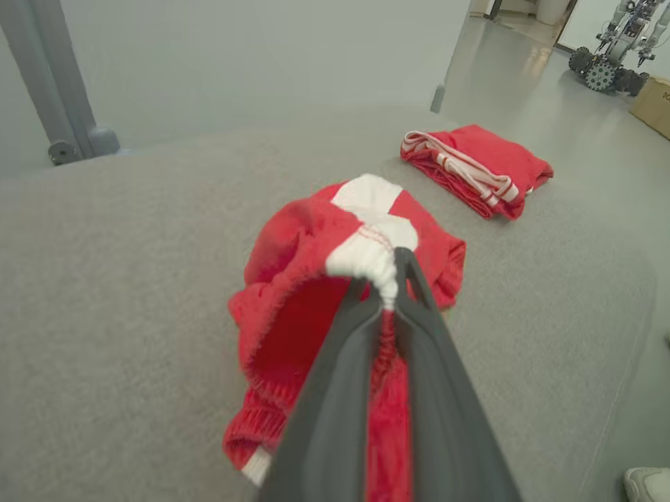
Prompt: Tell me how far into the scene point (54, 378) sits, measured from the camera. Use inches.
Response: roughly 7.4in

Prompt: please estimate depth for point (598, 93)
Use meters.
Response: roughly 2.273m

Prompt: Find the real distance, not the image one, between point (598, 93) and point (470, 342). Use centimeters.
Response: roughly 303.9cm

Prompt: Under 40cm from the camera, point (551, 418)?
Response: yes

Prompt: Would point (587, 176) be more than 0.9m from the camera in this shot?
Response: yes

